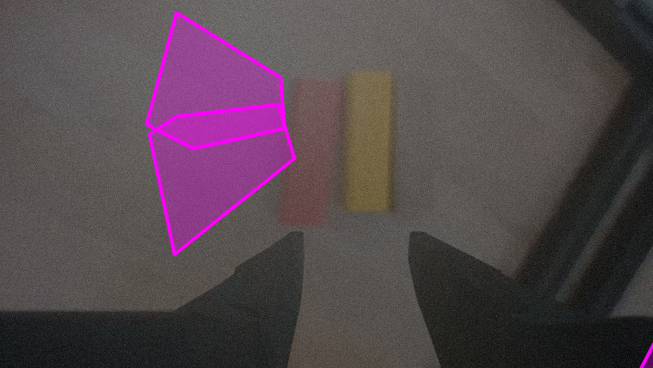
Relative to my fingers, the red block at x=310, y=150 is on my left.
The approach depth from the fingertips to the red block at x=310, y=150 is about 0.08 metres.
